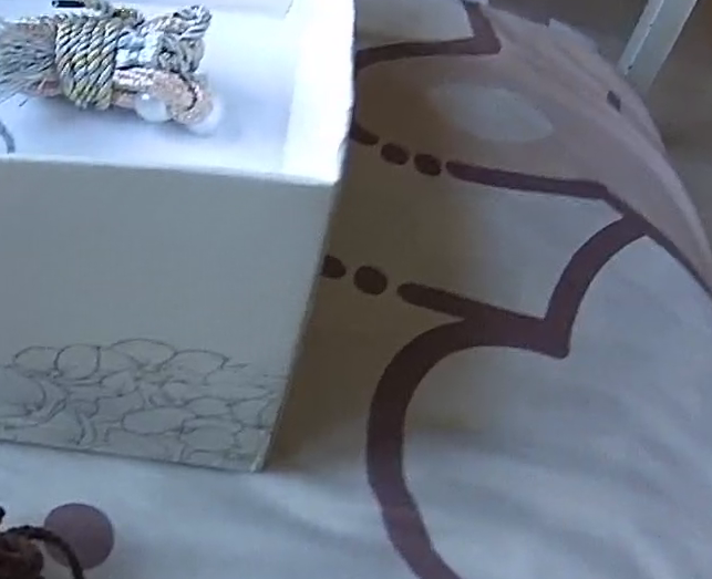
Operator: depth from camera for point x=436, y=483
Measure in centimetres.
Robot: approx. 25.5 centimetres
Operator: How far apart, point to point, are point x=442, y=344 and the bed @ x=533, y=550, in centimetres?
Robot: approx. 7.9 centimetres
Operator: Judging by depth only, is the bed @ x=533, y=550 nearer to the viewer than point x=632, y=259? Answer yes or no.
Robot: yes
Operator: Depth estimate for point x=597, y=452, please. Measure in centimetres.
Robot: approx. 27.9 centimetres
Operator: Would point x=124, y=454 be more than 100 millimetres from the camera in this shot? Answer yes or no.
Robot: yes
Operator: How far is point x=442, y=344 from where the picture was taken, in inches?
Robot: approx. 11.4 inches
